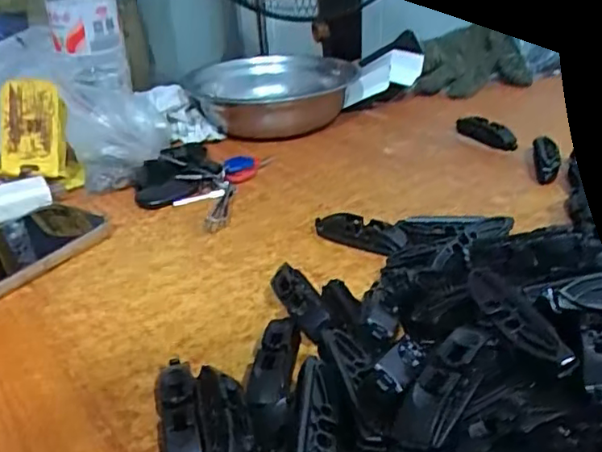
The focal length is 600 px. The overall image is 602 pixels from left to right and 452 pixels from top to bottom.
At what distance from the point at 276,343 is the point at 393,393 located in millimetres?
89

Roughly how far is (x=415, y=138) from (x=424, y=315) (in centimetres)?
35.1

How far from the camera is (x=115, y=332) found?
1.225 feet

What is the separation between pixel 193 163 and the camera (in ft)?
1.88

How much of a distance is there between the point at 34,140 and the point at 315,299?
1.141ft

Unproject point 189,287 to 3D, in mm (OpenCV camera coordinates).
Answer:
(-76, 42, 410)

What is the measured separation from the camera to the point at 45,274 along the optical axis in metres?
0.44

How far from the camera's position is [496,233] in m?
0.39

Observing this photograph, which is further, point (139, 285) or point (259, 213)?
point (259, 213)

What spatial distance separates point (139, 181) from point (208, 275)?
0.18m

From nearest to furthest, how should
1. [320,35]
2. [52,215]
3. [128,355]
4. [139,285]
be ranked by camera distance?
1. [128,355]
2. [139,285]
3. [52,215]
4. [320,35]

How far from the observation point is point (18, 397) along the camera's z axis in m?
0.33

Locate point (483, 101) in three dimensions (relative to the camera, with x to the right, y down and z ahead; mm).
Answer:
(222, -152, 733)

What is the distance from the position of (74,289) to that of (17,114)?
9.53 inches

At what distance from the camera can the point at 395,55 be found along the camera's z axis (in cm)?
73.4

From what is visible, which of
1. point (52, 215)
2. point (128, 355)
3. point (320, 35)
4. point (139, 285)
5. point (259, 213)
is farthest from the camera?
point (320, 35)

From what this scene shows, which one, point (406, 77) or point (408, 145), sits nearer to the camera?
point (408, 145)

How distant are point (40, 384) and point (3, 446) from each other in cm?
4.4

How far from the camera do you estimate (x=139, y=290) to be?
41.3 cm

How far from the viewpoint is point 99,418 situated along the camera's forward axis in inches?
12.15

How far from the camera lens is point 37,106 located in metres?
0.55

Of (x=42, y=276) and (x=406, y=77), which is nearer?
(x=42, y=276)

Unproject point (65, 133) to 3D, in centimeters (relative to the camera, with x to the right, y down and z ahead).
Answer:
(-21.9, -8.6, 56.0)
